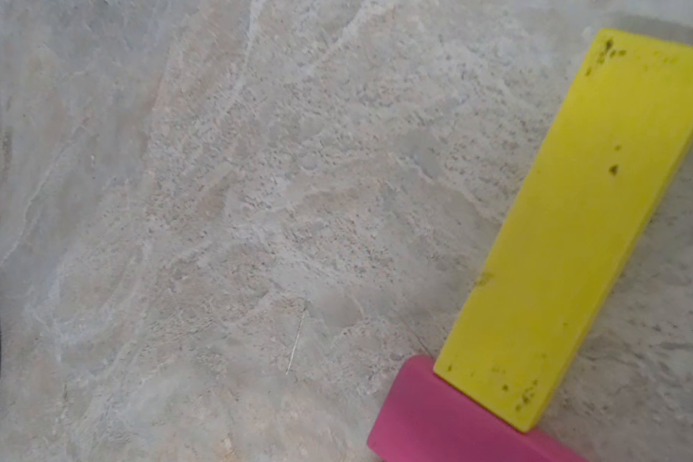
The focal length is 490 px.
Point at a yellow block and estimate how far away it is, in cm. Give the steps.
Pixel: (643, 88)
Opposite edges: (520, 190), (633, 248)
Size in pixels = sqrt((633 - 520)^2 + (248 - 190)^2) = 127 px
True size ≈ 3.0 cm
Depth = focal length * true size / size in pixels = 490 * 3.0 / 127 = 11.6 cm
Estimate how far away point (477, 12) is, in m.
0.15
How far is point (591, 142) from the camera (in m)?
0.12
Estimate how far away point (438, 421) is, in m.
0.14
